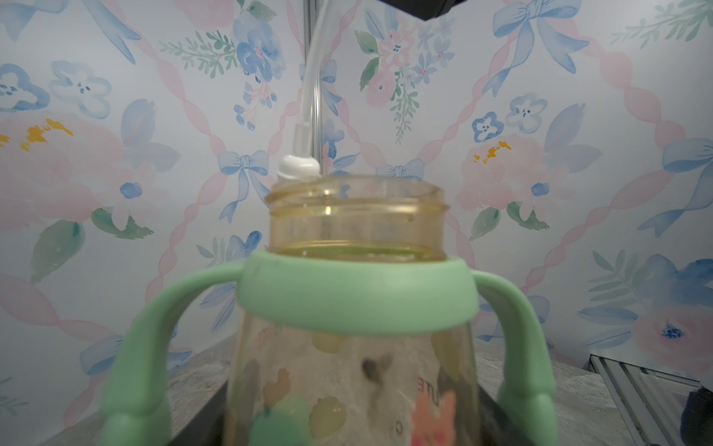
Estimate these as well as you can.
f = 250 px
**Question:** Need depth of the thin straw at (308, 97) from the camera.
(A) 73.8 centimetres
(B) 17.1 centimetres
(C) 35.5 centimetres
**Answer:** A

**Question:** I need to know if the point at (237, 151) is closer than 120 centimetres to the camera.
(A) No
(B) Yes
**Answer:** B

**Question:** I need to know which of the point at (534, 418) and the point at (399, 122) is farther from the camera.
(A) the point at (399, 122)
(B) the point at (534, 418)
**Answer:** A

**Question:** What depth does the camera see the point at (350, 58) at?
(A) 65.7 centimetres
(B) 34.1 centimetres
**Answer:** A

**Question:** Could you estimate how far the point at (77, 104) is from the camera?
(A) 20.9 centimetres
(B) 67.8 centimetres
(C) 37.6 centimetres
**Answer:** C

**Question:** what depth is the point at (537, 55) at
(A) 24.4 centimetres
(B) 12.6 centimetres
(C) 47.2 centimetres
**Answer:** C

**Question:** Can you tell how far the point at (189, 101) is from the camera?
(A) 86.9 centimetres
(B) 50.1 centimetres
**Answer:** B

